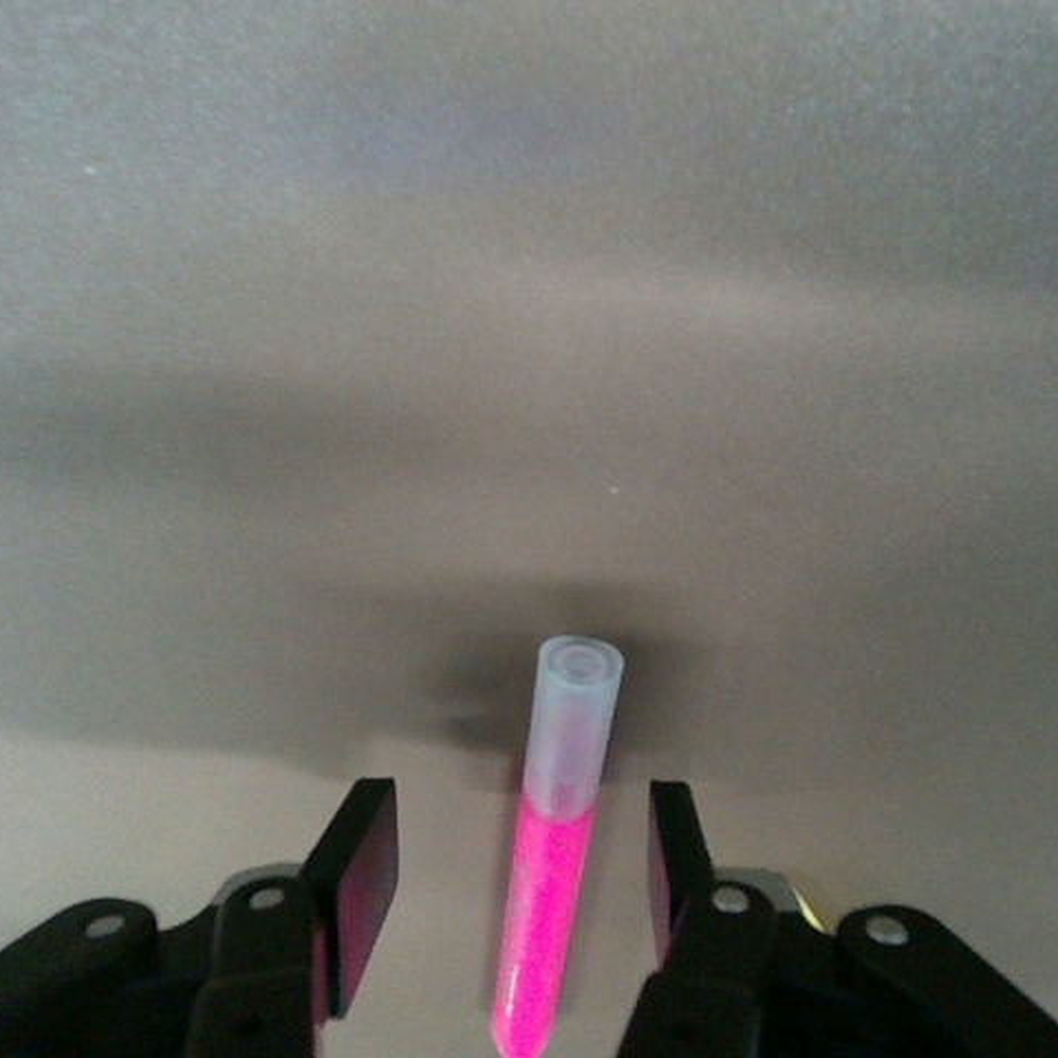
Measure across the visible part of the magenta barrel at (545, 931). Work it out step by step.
True size ~ 1.5 cm
Endpoints: (503, 926), (570, 935)
Size in the image = sqrt((570 - 503)**2 + (935 - 926)**2) = 68 px
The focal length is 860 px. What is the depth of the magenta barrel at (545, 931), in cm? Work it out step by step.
Depth = focal length * true size / size in the image = 860 * 1.5 / 68 = 19.0 cm
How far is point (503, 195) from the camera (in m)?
0.12
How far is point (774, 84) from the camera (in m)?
0.11
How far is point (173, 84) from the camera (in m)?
0.11
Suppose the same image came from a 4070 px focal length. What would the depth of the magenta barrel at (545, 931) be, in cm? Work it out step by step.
Depth = focal length * true size / size in the image = 4070 * 1.5 / 68 = 89.8 cm
